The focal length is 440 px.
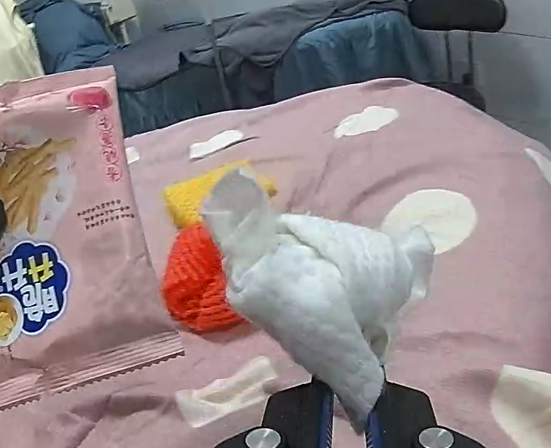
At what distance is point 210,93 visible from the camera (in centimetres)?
113.3

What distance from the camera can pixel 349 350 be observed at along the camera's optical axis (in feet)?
0.30

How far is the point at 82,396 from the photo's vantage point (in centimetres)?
24.7

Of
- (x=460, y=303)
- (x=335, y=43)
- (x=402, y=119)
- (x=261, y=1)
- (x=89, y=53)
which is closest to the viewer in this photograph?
(x=460, y=303)

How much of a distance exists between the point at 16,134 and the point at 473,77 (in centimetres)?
140.3

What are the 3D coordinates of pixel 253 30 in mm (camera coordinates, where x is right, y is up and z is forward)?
(-69, 492, 1040)

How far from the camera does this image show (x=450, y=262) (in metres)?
0.26

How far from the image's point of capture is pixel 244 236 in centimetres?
9.9

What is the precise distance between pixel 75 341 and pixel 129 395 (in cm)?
11.5

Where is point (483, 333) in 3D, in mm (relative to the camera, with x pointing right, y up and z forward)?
(107, -57, 204)

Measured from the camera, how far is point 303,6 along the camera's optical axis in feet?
3.55

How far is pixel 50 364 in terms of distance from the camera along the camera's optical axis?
0.479ft

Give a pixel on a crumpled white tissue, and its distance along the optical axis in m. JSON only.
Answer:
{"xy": [318, 272], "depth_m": 0.095}

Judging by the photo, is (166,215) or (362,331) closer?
(362,331)

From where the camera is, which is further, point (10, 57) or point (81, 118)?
point (10, 57)

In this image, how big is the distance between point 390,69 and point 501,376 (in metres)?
1.14

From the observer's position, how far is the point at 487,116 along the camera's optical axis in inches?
16.93

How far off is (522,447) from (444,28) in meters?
1.25
